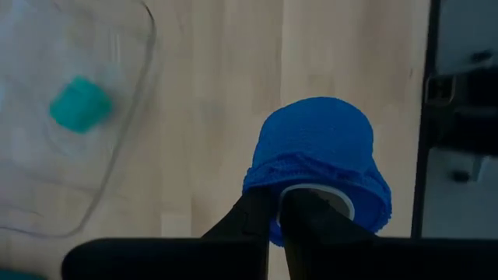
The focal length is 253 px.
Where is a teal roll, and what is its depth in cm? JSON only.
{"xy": [80, 104], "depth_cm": 29.1}
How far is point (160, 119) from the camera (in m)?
0.35
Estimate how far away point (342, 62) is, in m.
0.39
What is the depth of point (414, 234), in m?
0.44
